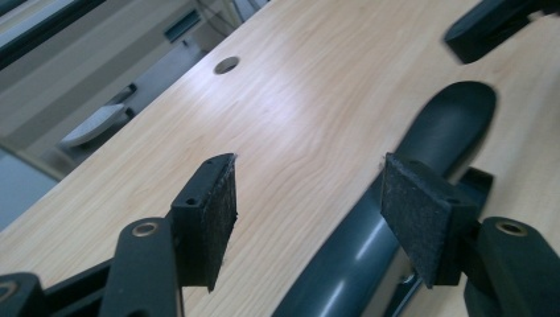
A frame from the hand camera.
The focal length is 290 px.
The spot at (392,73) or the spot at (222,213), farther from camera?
spot at (392,73)

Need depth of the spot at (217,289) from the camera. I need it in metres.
0.248

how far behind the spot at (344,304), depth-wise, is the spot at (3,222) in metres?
1.010

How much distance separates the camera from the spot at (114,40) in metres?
1.286

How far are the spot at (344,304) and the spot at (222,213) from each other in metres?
0.085

